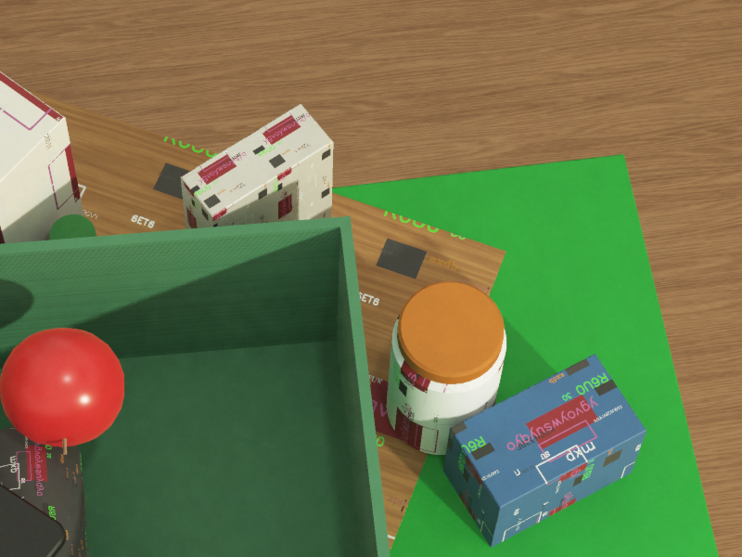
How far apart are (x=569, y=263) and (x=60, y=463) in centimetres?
41.2

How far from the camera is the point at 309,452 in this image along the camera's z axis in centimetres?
145.0

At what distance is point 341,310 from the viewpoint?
139.9 cm

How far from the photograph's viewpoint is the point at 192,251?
1.349 m

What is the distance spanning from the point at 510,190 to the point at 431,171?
1.084m

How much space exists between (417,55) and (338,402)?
1304 millimetres

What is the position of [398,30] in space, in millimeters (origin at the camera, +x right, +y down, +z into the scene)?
(35, -321, 2732)

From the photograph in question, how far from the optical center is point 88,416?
4.249ft

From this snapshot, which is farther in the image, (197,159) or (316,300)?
(197,159)

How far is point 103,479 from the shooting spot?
143.7cm

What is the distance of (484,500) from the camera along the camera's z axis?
1.386 m

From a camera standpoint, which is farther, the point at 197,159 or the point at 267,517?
the point at 197,159

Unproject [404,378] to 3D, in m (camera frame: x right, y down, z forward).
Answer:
(0.022, 0.065, 1.369)

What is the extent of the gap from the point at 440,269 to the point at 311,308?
0.408 ft

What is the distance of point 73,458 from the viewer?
1351 millimetres

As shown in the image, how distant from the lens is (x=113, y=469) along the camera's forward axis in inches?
56.71

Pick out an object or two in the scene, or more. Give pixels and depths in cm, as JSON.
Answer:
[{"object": "box", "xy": [543, 449], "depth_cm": 137.9}]
